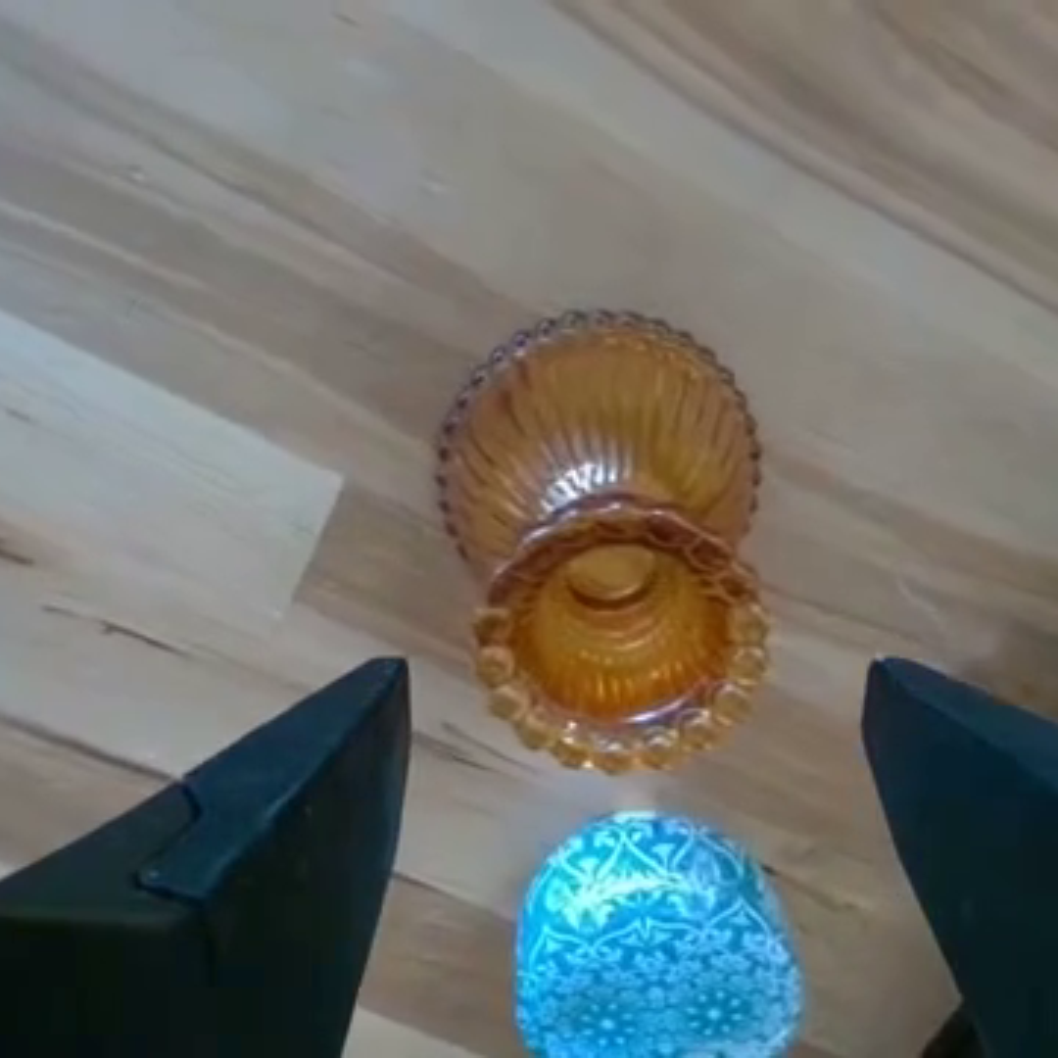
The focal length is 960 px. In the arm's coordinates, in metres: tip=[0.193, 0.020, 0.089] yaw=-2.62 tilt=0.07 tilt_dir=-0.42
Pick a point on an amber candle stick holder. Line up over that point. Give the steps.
Amber candle stick holder: at (601, 454)
Going straight down, the gripper lands at: (645, 616)
Gap right in the image: about -0.006 m
Gap up in the image: about 0.015 m
Image right, in the arm's axes = (cos(yaw), sin(yaw)) = (cos(-2.62), sin(-2.62)) = (-0.867, -0.498)
Image up, in the arm's axes = (-sin(yaw), cos(yaw)) = (0.498, -0.867)
Move = gap right * image right + gap up * image up = -0.006 * (-0.867, -0.498) + 0.015 * (0.498, -0.867) = (0.013, -0.010) m
New position = tip + move = (0.193, 0.020) + (0.013, -0.010) = (0.206, 0.010) m
Distance to move = sqrt(0.013^2 + (-0.010)^2) = 0.016 m
Lined up already (within 0.02 m)? 0.016 < 0.02, so yes
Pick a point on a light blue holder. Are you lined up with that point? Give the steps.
Light blue holder: at (653, 953)
Going straight down, the gripper lands at: (645, 616)
Gap right in the image: about 0.006 m
Gap up in the image: about -0.094 m
Image right, in the arm's axes = (cos(yaw), sin(yaw)) = (cos(-2.62), sin(-2.62)) = (-0.867, -0.498)
Image up, in the arm's axes = (-sin(yaw), cos(yaw)) = (0.498, -0.867)
Move = gap right * image right + gap up * image up = 0.006 * (-0.867, -0.498) + (-0.094) * (0.498, -0.867) = (-0.052, 0.079) m
New position = tip + move = (0.193, 0.020) + (-0.052, 0.079) = (0.141, 0.099) m
Distance to move = sqrt((-0.052)^2 + 0.079^2) = 0.095 m
Lined up (within 0.02 m)? 0.095 >= 0.02, so no
